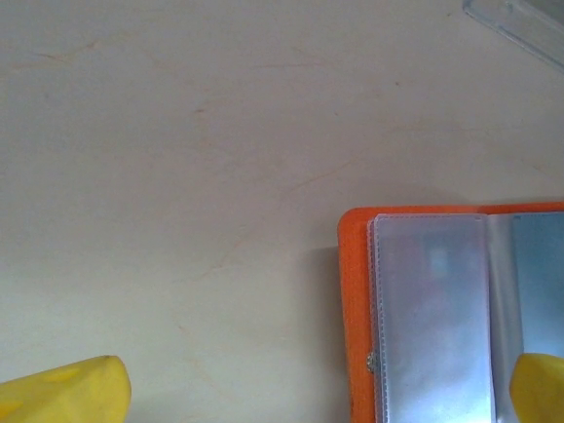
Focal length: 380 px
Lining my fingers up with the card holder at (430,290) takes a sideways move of 3.9 centimeters right.
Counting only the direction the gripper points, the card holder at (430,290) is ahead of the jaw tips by 4.3 centimeters.
